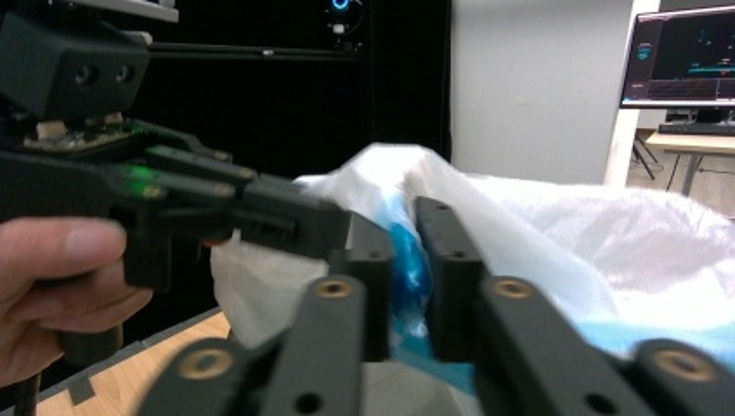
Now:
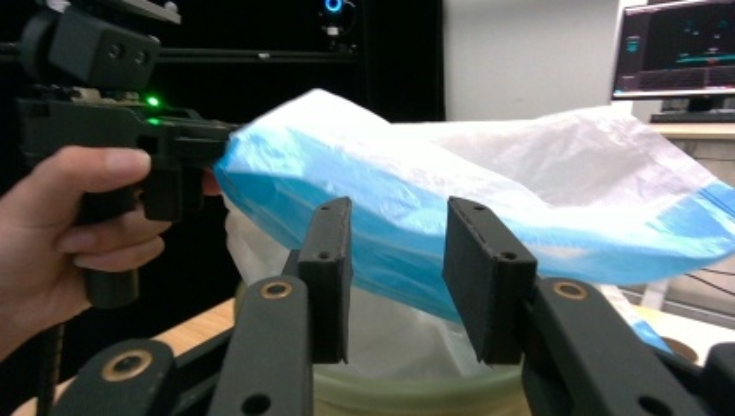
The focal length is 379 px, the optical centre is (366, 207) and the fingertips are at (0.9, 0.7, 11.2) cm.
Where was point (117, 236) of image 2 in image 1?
[90, 299]
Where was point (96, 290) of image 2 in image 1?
[70, 347]
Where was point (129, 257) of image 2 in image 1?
[108, 316]
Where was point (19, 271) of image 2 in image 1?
out of view
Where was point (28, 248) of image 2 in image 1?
out of view
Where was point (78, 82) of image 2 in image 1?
[33, 115]
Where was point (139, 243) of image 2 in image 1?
[119, 301]
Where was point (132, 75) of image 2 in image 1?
[111, 98]
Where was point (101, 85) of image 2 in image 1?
[66, 117]
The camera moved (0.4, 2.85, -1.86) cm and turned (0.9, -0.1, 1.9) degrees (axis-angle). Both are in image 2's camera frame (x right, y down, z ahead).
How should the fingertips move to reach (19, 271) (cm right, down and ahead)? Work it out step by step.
Same point in image 1: out of view, so can't triangulate
Depth ≈ 17.7 cm
Right of the camera ≈ -16.4 cm
Down from the camera ≈ 3.0 cm
From the fingertips = (right, down, depth) - fingertips = (-16.4, 3.0, 17.7) - (0.9, 0.7, 11.2) = (-17.3, 2.3, 6.5) cm
If I closed now, would that point be between the fingertips? no
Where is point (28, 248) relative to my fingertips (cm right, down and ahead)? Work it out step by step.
Same point in image 1: out of view, so can't triangulate
Depth ≈ 17.6 cm
Right of the camera ≈ -15.9 cm
Down from the camera ≈ 2.0 cm
From the fingertips = (right, down, depth) - fingertips = (-15.9, 2.0, 17.6) - (0.9, 0.7, 11.2) = (-16.8, 1.3, 6.4) cm
If I closed now, would that point be between the fingertips? no
